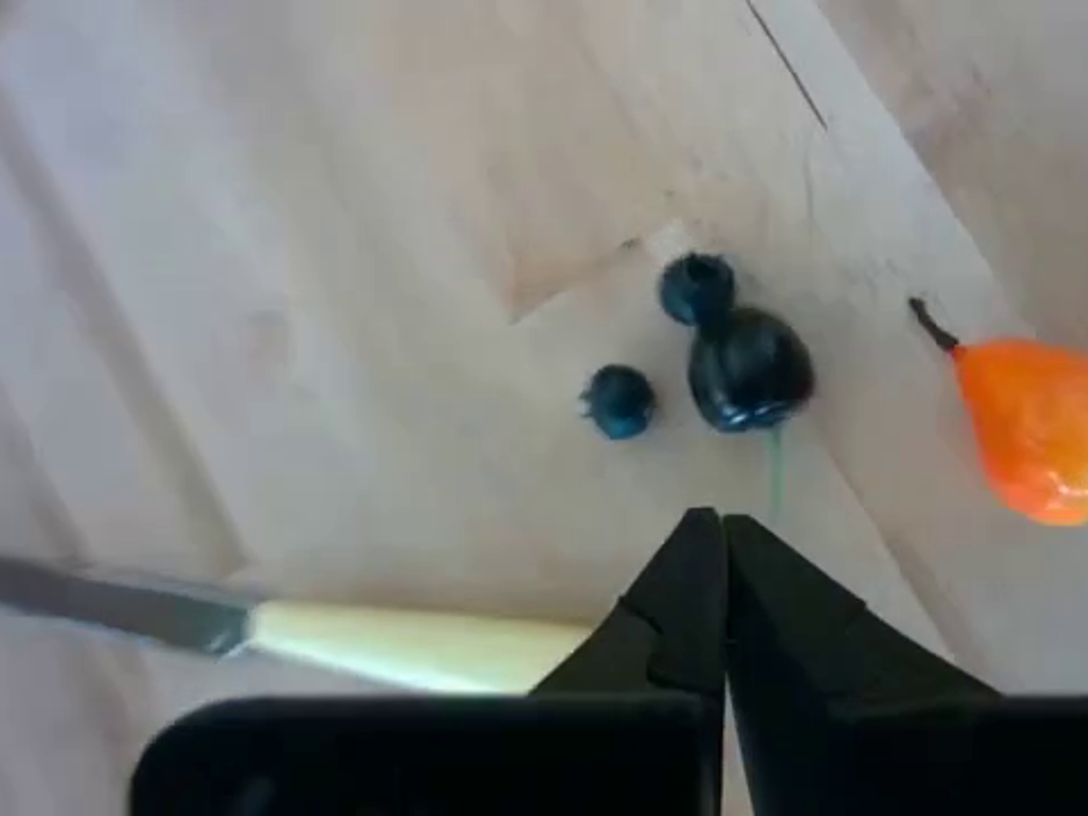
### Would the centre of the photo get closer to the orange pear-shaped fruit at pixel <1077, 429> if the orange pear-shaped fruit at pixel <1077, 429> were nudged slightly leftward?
yes

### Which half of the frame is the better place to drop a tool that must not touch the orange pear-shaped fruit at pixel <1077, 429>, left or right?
left

